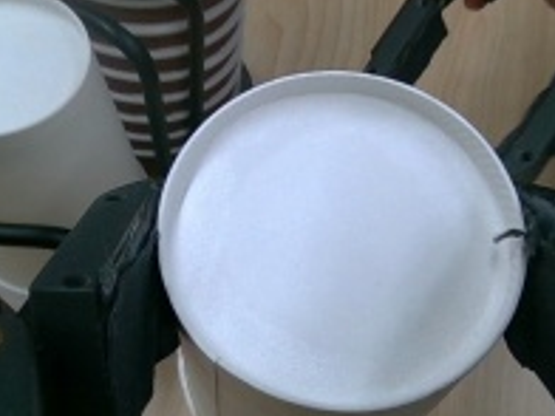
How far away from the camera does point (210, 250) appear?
0.08 meters

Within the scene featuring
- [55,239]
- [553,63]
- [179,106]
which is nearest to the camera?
[55,239]

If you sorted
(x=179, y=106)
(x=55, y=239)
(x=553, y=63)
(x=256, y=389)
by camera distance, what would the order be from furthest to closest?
1. (x=553, y=63)
2. (x=179, y=106)
3. (x=55, y=239)
4. (x=256, y=389)

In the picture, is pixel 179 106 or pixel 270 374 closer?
pixel 270 374

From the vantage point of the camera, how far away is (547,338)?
0.09m

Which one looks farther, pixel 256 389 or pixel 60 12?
pixel 60 12

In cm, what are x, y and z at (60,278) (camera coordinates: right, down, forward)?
(-2.6, 0.8, 7.3)

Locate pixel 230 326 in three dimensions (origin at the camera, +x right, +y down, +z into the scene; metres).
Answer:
(-0.006, 0.015, 0.079)

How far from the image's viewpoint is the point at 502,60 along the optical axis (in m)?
0.38

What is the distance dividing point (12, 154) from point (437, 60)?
283mm

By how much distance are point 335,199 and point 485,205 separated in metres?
0.02

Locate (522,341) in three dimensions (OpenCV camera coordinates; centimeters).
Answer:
(3.8, 2.0, 9.4)

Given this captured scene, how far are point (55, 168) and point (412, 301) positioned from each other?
0.409 ft

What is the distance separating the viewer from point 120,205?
9.2 centimetres

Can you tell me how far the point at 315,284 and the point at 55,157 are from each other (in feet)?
0.37

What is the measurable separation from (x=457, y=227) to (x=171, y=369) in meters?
0.21

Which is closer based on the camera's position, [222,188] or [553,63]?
[222,188]

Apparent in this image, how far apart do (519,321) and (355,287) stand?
2.9cm

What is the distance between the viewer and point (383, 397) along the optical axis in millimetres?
77

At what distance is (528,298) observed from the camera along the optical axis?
9.2 cm

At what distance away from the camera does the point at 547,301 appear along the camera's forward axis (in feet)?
0.29

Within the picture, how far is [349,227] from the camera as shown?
0.09 meters

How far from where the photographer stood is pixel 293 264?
3.33 inches
